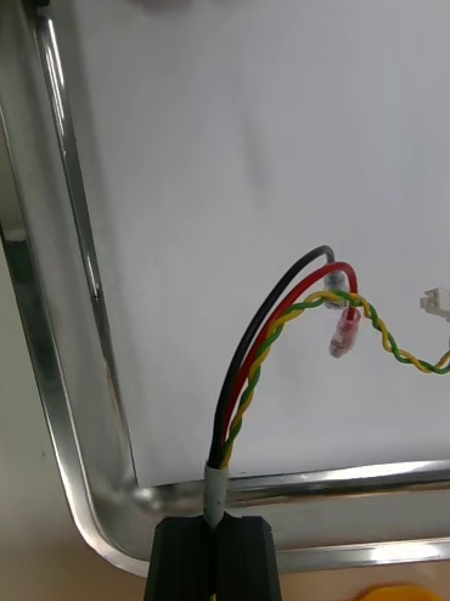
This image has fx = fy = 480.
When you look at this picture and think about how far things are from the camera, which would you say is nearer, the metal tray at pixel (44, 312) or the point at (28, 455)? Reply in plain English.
The metal tray at pixel (44, 312) is closest.
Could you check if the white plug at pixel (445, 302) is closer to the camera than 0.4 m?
yes
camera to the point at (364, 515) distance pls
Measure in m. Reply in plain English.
The point at (364, 515) sits about 0.211 m away.
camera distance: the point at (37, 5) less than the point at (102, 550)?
yes
